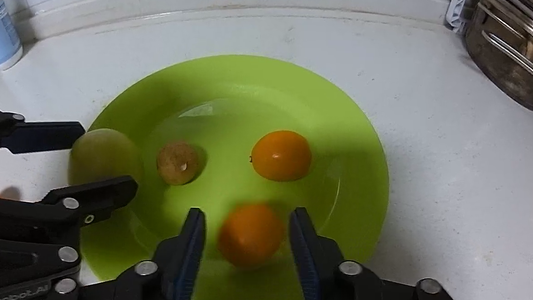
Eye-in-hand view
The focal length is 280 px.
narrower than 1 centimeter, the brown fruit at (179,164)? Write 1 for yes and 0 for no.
0

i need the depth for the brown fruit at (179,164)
Roughly 16.8 centimeters from the viewpoint.

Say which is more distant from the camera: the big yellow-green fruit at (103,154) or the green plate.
The green plate is farther.

